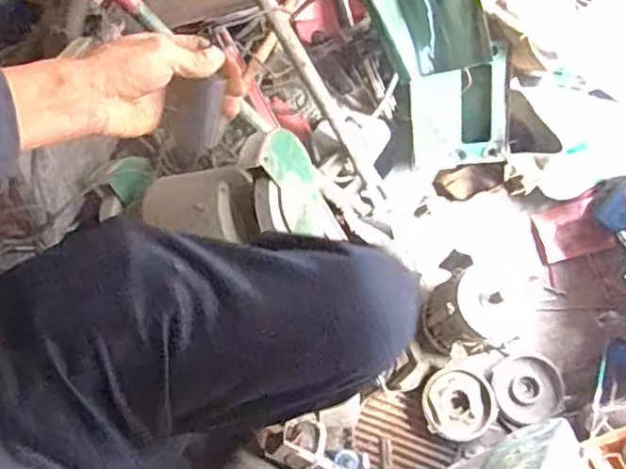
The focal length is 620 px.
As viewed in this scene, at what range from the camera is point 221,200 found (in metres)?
0.980

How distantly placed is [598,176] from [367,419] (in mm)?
763

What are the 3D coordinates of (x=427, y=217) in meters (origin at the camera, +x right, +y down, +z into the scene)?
(0.277, -0.042, 1.500)

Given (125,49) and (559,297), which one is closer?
(125,49)

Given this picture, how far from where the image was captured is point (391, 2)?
1075 millimetres

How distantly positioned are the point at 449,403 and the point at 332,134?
0.665 metres

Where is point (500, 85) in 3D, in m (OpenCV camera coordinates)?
(0.378, -0.302, 1.253)

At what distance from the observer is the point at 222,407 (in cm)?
51.1

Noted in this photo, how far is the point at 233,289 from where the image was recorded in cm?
46.5

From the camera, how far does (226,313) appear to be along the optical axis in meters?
0.459

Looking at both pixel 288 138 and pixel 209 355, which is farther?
pixel 288 138

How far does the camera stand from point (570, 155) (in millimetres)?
1351

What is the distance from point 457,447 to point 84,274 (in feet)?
3.718

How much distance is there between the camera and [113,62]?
0.473 meters

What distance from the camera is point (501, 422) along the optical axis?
1.389 metres

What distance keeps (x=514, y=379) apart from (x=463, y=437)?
18.1 cm

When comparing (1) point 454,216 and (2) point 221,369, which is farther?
(1) point 454,216

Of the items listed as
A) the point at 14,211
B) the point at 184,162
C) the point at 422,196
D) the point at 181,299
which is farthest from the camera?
the point at 422,196

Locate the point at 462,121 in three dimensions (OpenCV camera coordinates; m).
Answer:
(0.314, -0.237, 1.305)

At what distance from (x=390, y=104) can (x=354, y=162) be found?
0.143 metres

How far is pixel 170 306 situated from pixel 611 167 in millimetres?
1228

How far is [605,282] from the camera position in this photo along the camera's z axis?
1.448 meters

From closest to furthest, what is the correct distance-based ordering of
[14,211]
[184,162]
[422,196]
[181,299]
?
[181,299], [14,211], [184,162], [422,196]
